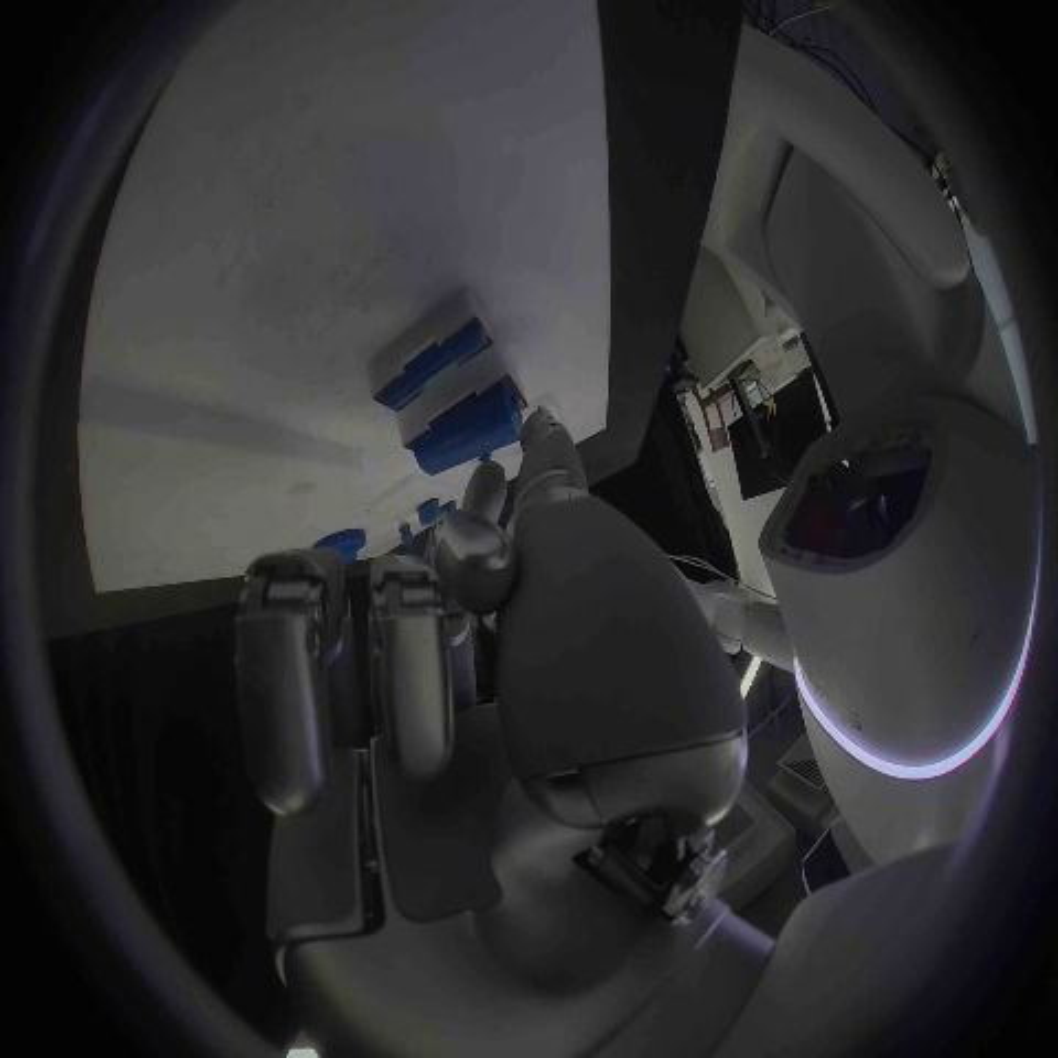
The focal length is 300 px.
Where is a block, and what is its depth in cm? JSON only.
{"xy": [463, 426], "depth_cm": 14.9}
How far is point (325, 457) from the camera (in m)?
0.142
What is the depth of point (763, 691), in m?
2.422
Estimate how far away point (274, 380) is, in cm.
9.0
